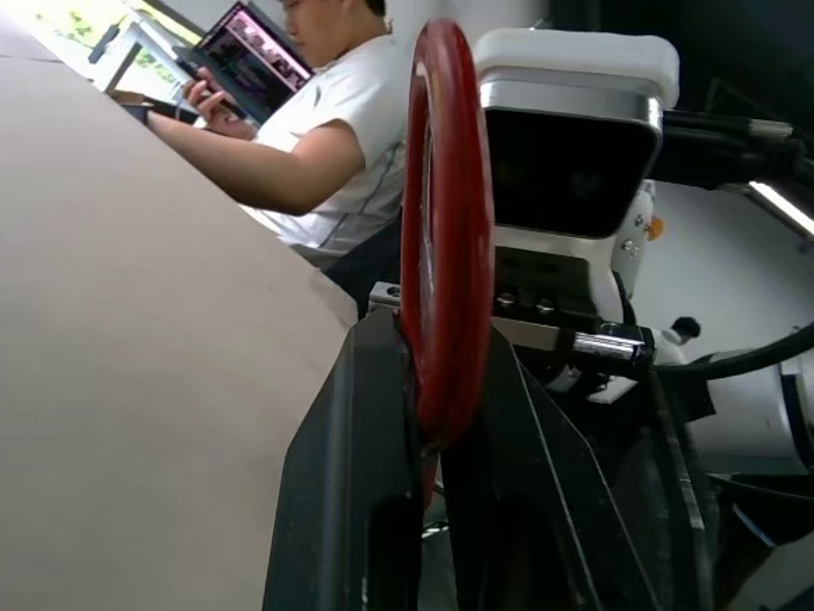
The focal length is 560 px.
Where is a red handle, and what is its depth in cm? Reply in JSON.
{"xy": [447, 202], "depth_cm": 5.9}
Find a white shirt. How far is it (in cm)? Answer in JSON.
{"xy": [360, 90], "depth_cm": 89.8}
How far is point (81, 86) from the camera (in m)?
0.550
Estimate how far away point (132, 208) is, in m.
0.393
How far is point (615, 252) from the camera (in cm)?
17.0
